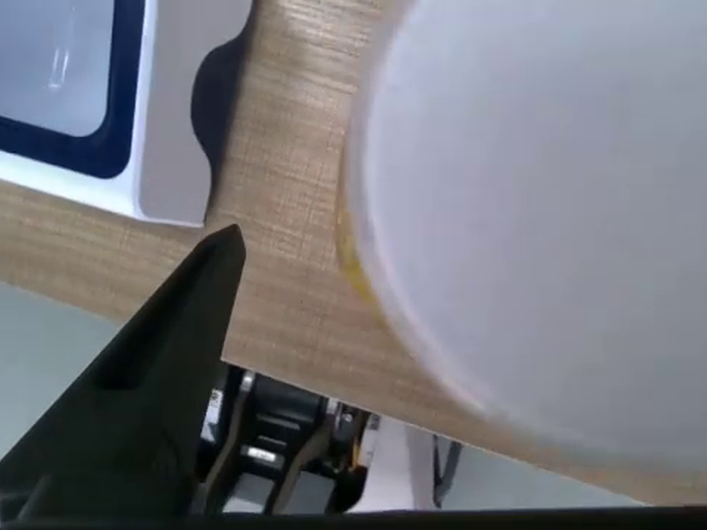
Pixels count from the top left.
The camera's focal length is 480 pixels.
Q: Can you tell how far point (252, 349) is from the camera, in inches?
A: 9.1
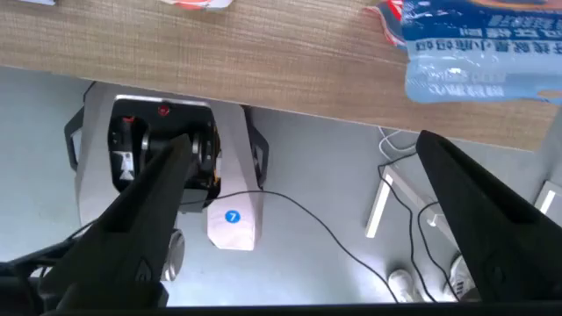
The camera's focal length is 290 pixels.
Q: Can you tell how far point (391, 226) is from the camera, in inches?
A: 48.1
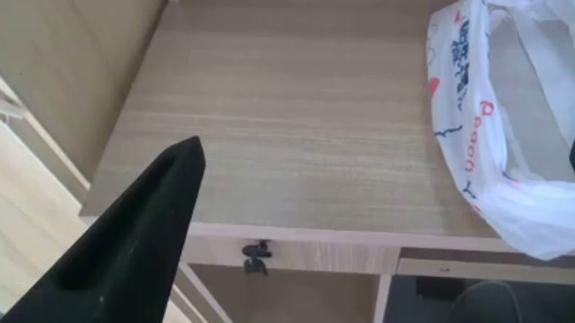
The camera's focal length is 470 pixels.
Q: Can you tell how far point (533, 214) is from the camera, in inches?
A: 14.6
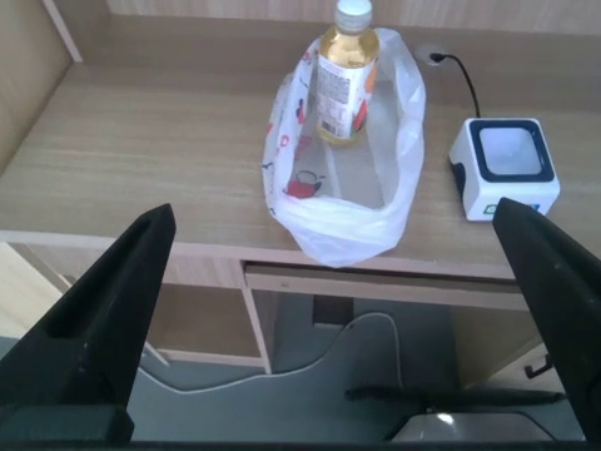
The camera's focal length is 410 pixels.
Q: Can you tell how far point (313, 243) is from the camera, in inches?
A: 17.2
